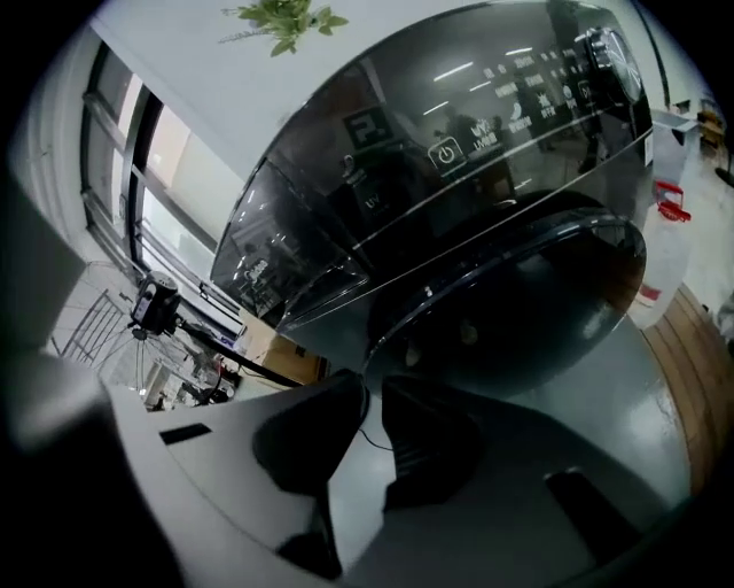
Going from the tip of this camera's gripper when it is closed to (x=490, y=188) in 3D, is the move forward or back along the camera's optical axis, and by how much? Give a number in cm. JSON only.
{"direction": "back", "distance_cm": 2.4}

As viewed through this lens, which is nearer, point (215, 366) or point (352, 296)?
point (352, 296)

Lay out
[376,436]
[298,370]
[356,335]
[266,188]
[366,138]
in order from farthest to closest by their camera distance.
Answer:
[298,370], [376,436], [356,335], [266,188], [366,138]

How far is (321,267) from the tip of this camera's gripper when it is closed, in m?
0.089

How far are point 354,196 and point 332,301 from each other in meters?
0.103

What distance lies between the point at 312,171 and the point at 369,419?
103.0cm

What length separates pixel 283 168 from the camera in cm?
8.5

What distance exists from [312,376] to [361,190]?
1.257 metres

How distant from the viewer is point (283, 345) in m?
1.046

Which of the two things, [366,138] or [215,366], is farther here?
[215,366]

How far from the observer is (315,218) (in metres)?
0.109

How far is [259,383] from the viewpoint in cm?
111.5

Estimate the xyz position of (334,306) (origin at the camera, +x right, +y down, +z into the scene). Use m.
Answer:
(-0.037, 0.012, 0.175)

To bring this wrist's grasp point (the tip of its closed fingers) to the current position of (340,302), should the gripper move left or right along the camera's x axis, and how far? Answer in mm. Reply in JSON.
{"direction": "left", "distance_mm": 23}

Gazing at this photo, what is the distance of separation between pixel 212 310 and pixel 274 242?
2.791 m

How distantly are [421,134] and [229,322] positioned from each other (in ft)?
9.582

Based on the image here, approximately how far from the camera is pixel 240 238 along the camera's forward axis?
124 millimetres

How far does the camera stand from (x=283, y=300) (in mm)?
179

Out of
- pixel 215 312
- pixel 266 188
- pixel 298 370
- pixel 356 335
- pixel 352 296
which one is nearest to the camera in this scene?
pixel 266 188

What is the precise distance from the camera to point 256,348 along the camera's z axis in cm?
106.3

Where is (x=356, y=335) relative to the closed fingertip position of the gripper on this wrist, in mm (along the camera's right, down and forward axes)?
(-11, 0, 110)

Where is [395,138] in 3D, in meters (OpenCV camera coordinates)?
(0.013, -0.081, 0.072)

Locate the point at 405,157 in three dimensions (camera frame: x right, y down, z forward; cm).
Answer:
(1.9, -7.3, 7.8)

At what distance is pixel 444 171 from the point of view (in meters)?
0.081

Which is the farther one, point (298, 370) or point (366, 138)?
point (298, 370)

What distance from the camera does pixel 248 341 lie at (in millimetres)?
1250
